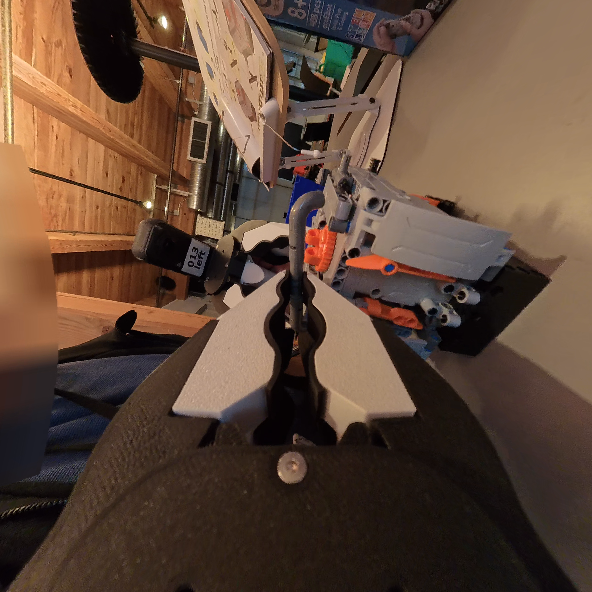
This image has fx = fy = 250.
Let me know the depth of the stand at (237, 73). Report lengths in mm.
353

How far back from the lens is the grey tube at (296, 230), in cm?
11.0

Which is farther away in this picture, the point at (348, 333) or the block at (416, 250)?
block at (416, 250)

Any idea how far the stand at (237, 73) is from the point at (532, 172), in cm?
39.2

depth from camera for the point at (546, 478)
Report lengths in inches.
4.2

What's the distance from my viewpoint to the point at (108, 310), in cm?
91.1

